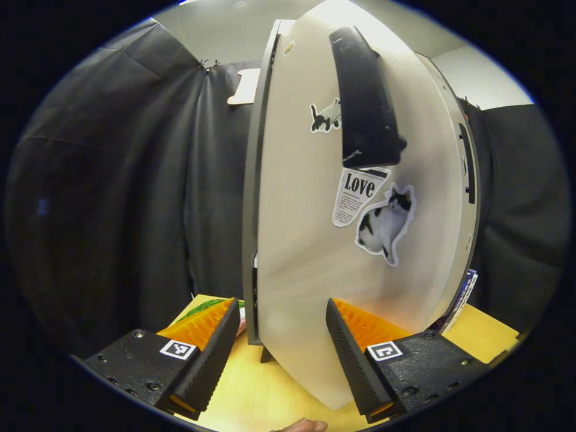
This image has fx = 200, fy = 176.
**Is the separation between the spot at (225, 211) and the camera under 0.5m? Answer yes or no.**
no

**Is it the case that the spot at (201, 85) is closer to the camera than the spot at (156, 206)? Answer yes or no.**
no

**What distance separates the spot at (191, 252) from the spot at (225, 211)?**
approximately 0.280m

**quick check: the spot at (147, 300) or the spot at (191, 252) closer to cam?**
the spot at (147, 300)

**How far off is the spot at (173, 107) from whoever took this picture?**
approximately 0.617m

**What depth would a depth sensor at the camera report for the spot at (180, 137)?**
approximately 0.706m

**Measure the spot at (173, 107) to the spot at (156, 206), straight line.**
approximately 0.515m

